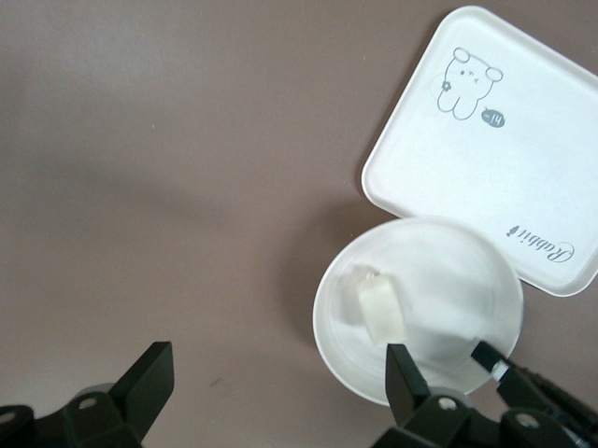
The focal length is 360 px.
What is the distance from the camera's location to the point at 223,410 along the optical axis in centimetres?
46.7

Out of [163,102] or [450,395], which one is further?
[163,102]

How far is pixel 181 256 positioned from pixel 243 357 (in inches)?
5.86

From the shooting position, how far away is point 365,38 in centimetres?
37.0

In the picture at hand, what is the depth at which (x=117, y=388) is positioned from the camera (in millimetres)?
116

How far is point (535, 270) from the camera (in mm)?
430

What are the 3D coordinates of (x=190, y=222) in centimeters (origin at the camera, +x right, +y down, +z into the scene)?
(-12.6, -0.6, 40.9)

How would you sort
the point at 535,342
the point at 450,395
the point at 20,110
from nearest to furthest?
the point at 450,395
the point at 20,110
the point at 535,342

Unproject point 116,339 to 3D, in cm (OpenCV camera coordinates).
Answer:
(-22.8, 13.7, 44.1)

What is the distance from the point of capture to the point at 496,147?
1.290ft

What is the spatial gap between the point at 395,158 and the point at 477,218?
120 mm

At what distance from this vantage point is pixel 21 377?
0.450 m

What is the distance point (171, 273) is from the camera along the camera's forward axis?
0.423 m

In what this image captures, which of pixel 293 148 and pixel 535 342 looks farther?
pixel 535 342

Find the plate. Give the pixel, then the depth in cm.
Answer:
(449, 280), 41.7 cm

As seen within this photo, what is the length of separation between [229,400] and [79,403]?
40.0 cm

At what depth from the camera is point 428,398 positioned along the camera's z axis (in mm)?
111

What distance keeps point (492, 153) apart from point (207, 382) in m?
0.435
